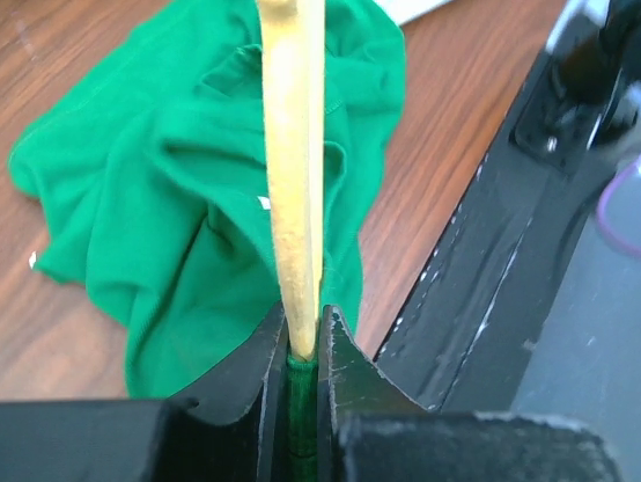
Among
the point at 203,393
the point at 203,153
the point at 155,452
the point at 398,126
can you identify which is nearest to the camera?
the point at 155,452

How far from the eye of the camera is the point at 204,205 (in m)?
0.30

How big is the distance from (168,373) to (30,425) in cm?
26.1

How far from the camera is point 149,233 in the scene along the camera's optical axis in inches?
11.01

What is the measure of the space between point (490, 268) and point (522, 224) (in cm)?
5.5

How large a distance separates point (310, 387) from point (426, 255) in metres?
0.27

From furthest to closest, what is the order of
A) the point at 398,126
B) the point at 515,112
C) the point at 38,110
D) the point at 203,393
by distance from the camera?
the point at 515,112 > the point at 398,126 > the point at 38,110 > the point at 203,393

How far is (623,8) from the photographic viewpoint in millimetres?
324

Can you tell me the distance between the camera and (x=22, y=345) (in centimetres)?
27.8

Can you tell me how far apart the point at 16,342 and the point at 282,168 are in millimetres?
276

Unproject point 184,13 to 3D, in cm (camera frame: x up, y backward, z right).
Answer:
(17.8, -35.3, -10.7)

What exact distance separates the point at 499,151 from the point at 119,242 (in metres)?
0.32

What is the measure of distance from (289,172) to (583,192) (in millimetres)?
421

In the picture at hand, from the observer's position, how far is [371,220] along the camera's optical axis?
358mm

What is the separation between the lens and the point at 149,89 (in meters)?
0.33

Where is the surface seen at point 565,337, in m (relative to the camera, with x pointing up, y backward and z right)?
(-0.081, -0.370, 0.205)

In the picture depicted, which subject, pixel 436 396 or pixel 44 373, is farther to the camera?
pixel 436 396

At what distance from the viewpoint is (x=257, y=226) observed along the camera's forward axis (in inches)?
10.98

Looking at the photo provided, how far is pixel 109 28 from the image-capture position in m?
0.34

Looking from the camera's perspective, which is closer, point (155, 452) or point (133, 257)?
point (155, 452)

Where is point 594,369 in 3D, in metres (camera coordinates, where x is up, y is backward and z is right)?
(-0.107, -0.369, 0.229)

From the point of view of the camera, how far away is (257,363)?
0.09 metres

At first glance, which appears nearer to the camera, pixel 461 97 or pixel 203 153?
pixel 203 153
